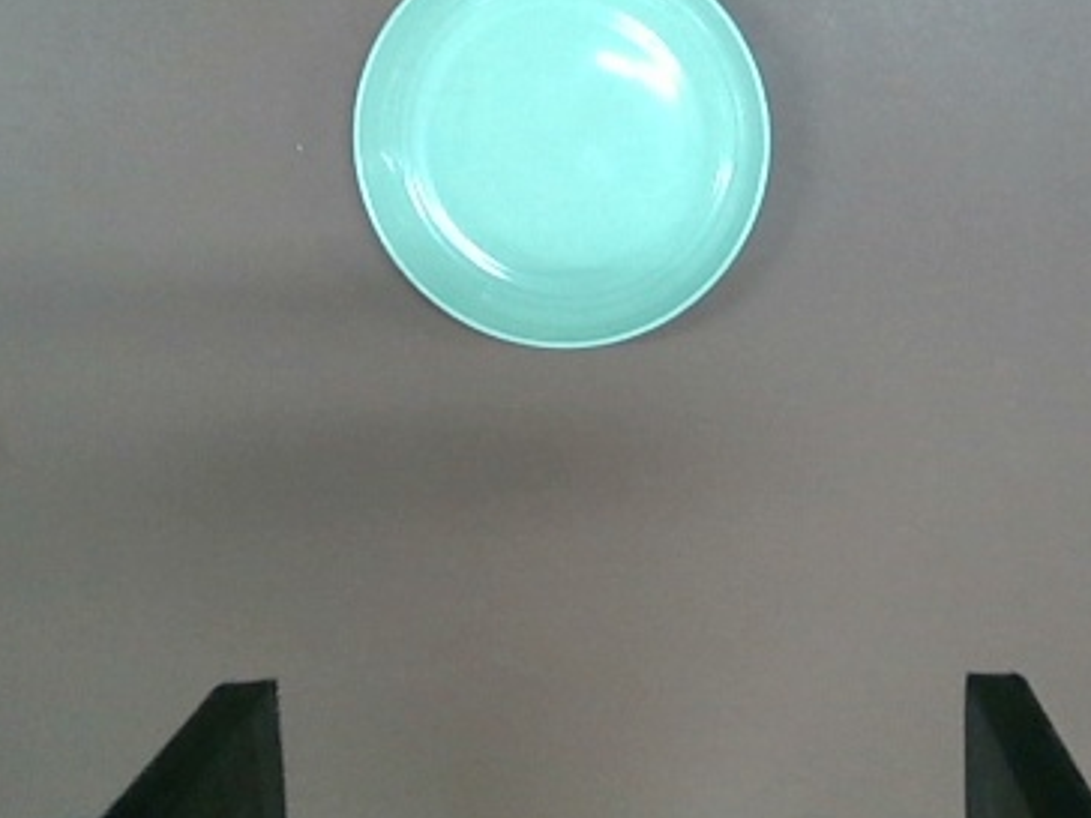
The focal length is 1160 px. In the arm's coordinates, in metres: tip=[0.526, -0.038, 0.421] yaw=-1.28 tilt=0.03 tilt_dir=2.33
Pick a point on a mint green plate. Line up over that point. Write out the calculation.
Mint green plate: at (561, 127)
Spot straight below the gripper: (687, 292)
Offset right in the image: about -0.061 m
Offset up in the image: about 0.080 m
Image right, in the arm's axes = (cos(yaw), sin(yaw)) = (cos(-1.28), sin(-1.28)) = (0.287, -0.958)
Image up, in the arm's axes = (-sin(yaw), cos(yaw)) = (0.958, 0.287)
Move = offset right * image right + offset up * image up = -0.061 * (0.287, -0.958) + 0.080 * (0.958, 0.287) = (0.059, 0.081) m
Target = tip + move = (0.526, -0.038) + (0.059, 0.081) = (0.585, 0.043) m
Length of the move = sqrt(0.059^2 + 0.081^2) = 0.100 m
Lined up to begin with (within 0.02 m)? 0.100 >= 0.02, so no
